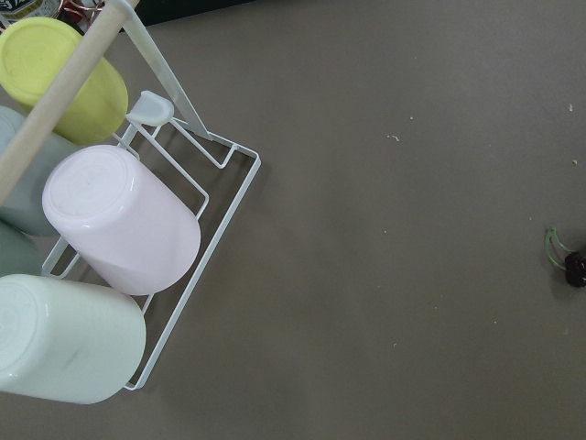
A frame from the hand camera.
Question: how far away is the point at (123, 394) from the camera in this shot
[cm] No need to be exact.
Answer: 35 centimetres.

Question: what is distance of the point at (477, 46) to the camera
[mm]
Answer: 422 millimetres.

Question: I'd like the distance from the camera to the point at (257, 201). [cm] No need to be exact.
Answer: 39 centimetres.

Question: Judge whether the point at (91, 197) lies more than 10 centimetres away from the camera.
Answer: Yes.

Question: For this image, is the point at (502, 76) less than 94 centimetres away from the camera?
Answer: Yes.

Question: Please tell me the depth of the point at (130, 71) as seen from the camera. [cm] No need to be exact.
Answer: 44 centimetres.

